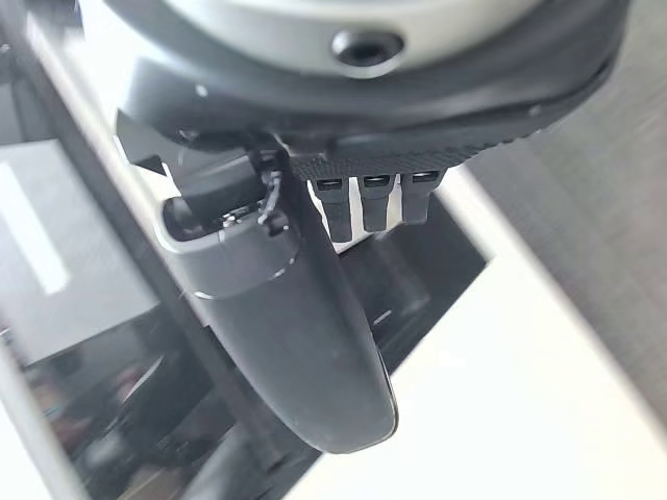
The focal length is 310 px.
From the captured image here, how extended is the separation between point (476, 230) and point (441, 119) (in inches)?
21.40

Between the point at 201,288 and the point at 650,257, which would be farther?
the point at 650,257

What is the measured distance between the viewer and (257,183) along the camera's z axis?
0.197ft

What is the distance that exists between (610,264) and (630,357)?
0.183 metres

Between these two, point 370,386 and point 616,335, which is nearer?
point 370,386

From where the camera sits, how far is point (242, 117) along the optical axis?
5.1cm

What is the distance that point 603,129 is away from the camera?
0.474m

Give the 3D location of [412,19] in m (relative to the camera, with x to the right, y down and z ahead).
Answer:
(0.011, -0.032, 0.042)

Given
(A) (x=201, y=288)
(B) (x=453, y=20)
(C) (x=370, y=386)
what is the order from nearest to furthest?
(B) (x=453, y=20)
(A) (x=201, y=288)
(C) (x=370, y=386)

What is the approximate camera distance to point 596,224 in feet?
1.727

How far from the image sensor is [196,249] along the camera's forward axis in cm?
5.8

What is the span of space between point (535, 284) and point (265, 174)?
616 mm

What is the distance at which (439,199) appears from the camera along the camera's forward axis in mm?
527

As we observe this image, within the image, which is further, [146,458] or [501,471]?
[501,471]

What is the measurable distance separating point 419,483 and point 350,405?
27.1 cm

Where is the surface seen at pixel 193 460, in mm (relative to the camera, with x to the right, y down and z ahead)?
(-99, 142, 223)

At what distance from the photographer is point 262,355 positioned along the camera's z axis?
7.3cm

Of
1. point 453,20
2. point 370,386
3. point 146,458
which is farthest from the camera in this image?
point 146,458

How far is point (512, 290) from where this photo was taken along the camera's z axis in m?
0.509

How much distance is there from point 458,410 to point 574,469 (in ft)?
0.636

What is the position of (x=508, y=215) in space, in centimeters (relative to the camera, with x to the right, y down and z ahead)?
(34.4, -9.0, 61.6)

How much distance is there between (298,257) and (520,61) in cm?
4.8

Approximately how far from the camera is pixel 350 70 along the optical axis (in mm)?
45
